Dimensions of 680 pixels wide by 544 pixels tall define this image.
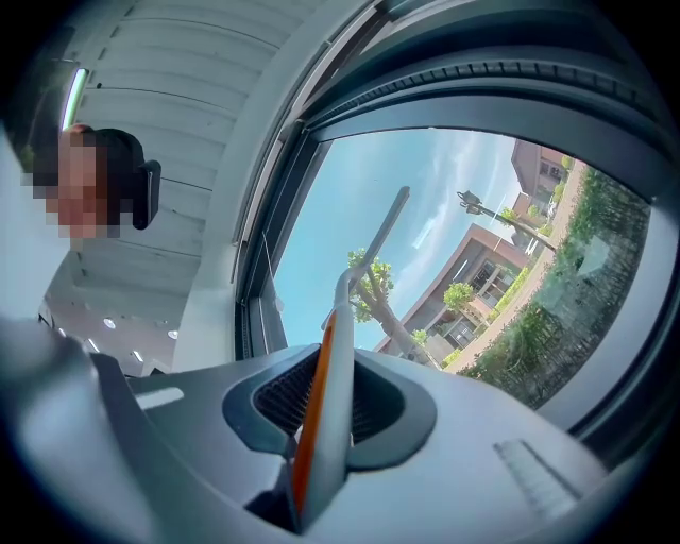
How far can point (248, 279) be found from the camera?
672 mm

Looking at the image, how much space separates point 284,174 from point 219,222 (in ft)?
3.470

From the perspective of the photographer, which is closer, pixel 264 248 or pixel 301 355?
pixel 301 355

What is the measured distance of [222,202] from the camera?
1.092m

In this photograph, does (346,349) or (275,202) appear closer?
(346,349)

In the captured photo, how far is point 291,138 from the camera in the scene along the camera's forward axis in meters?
0.453

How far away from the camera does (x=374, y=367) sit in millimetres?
75

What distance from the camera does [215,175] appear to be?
110.4cm

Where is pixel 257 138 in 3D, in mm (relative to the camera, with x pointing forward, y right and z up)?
(900, -568, 929)

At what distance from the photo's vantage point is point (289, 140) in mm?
457

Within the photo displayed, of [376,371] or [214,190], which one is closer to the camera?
[376,371]

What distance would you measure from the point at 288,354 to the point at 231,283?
3.115 ft

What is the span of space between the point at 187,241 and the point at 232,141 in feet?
3.575

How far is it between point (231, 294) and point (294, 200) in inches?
24.95

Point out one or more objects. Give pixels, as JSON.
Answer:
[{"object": "squeegee", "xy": [342, 320]}, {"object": "orange strip", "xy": [310, 426]}]

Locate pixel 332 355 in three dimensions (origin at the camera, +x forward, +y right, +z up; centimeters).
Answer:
(9.1, -0.3, -5.4)

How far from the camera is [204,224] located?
1301mm

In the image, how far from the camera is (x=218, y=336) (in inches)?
22.63
